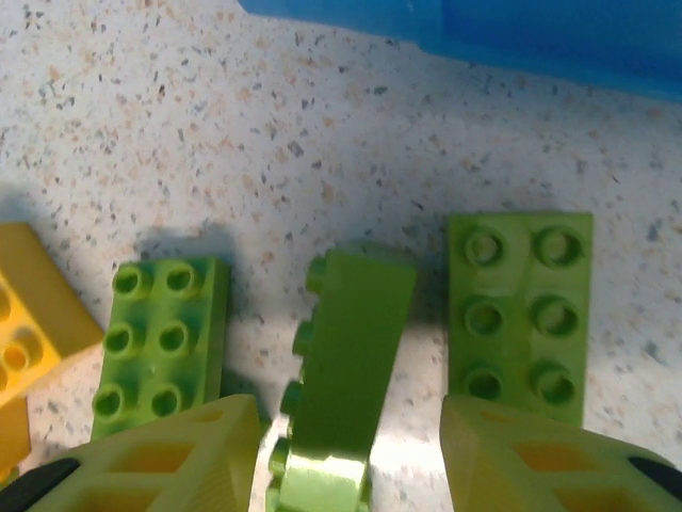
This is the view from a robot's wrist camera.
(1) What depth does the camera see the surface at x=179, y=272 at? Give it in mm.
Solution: I'd say 116 millimeters.
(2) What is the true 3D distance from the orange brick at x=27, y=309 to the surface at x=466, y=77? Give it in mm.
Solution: Around 139 millimeters.
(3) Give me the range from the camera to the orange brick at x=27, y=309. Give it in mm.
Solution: Somewhere near 119 millimeters.
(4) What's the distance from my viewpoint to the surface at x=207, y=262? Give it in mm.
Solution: 117 millimeters or so.
